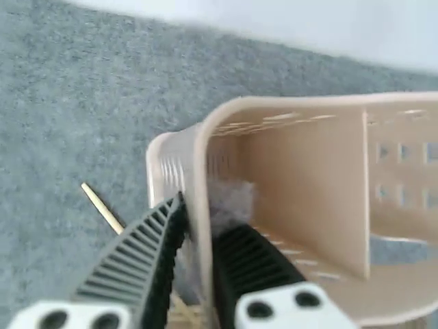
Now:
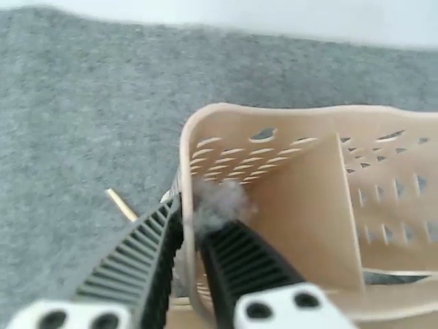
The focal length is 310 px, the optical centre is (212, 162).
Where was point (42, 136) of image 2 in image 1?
[14, 125]
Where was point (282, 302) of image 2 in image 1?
on the gripper
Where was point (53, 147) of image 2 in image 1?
[25, 138]
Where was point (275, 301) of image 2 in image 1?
on the gripper
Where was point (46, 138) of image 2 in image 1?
[19, 127]
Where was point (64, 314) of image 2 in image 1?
on the gripper
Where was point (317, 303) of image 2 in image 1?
on the gripper
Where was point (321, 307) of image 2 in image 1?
on the gripper
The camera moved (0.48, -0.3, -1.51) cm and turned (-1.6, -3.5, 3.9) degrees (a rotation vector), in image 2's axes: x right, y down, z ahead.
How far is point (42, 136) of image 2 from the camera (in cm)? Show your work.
In image 1: (14, 125)
Lens distortion: small
Corrected for the turn = (14, 125) rotated by (1.6, 3.5, -3.9) degrees = (37, 130)
Disparity in y = 130 - 136 = -6 px, too small to triangulate
Depth by eye: about 24.7 cm
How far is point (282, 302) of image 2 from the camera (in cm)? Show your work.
In image 1: it moves with the camera, so can't triangulate
Depth by eye: about 7.4 cm
